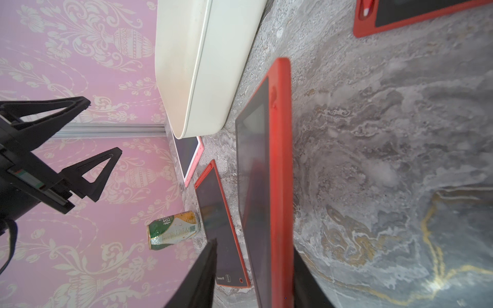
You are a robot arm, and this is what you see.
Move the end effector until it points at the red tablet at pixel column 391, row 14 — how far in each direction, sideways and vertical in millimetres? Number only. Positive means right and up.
(98, 114)
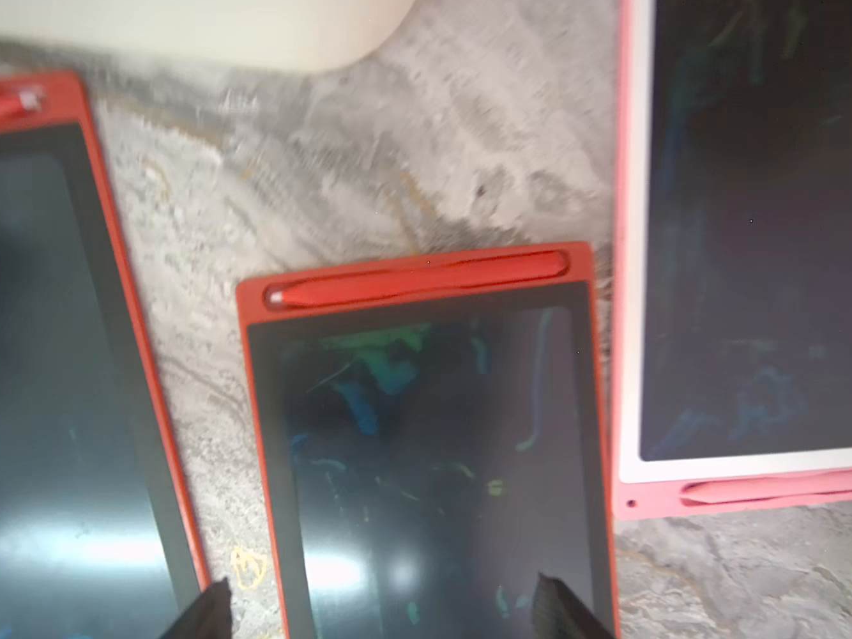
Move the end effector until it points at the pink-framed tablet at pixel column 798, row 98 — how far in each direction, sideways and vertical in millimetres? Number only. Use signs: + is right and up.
(183, 100)
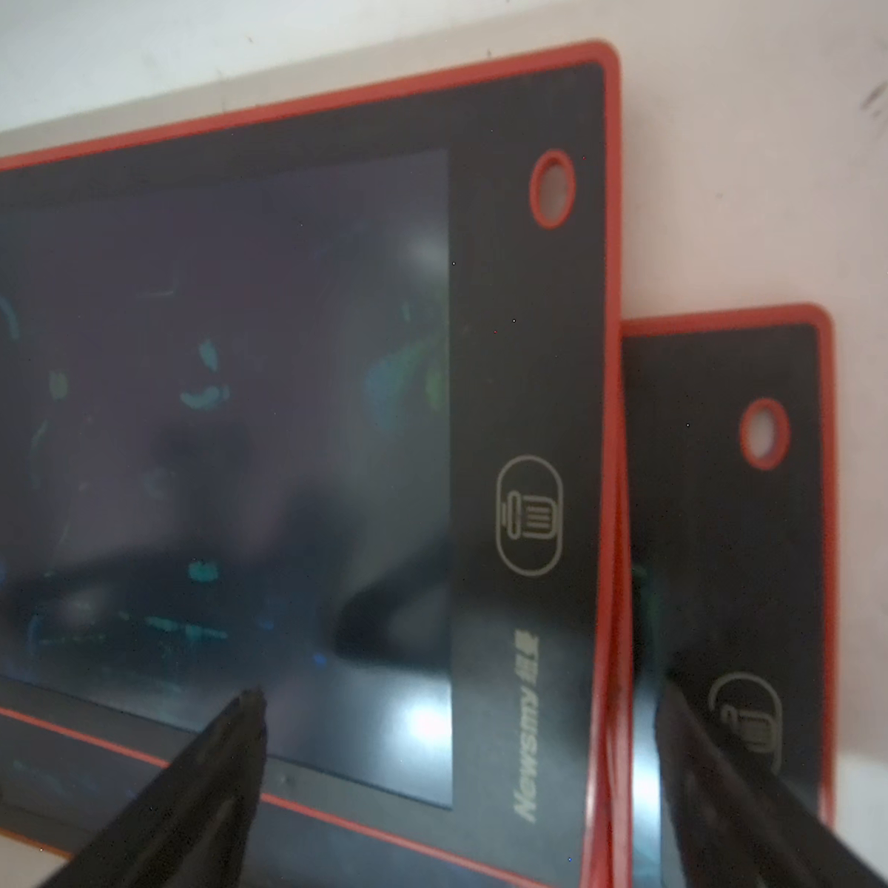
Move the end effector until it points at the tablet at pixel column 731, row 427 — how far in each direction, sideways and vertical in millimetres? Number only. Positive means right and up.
(46, 51)
